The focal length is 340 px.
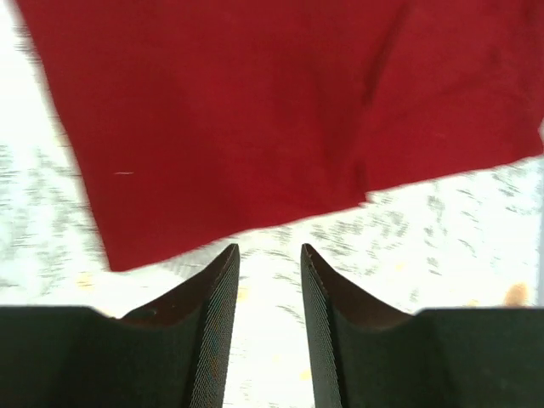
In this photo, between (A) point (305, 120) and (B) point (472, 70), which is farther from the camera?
(B) point (472, 70)

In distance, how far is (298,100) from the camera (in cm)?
24.5

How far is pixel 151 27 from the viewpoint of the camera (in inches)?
8.22

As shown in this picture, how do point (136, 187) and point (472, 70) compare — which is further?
point (472, 70)

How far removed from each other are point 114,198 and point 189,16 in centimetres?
13.0

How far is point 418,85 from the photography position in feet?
0.935

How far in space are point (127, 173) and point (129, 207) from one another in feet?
0.078

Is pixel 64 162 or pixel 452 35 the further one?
pixel 452 35

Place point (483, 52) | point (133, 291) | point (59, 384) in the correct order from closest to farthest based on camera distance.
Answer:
point (59, 384) < point (133, 291) < point (483, 52)

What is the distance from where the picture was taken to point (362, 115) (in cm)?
27.3

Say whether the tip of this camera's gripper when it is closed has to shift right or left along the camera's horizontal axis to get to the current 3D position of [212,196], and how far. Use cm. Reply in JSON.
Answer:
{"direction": "left", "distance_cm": 4.2}

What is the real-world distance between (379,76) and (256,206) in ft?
0.487

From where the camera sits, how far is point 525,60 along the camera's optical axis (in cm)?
31.3

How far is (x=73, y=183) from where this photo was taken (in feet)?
0.771

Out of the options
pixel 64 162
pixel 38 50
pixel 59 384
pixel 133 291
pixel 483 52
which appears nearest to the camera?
pixel 59 384

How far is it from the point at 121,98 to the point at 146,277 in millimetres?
136

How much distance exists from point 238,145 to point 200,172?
0.033m

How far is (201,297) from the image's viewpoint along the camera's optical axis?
0.087m

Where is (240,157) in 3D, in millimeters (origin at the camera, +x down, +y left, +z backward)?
(-36, 23, -242)

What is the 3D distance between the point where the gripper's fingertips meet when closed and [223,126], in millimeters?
119

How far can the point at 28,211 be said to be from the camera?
0.759 feet

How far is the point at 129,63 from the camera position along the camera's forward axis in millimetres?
211

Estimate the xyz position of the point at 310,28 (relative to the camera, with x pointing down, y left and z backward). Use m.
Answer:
(-0.128, -0.027, -0.236)

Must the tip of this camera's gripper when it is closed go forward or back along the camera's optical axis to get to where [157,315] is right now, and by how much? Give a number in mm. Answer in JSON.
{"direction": "back", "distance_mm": 77}

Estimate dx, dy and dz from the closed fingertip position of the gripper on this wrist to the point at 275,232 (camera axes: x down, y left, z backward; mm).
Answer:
(2, -4, -137)

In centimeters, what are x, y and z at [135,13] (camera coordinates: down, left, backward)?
(-12.1, 8.5, -20.5)

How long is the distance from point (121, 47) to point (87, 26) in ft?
0.071
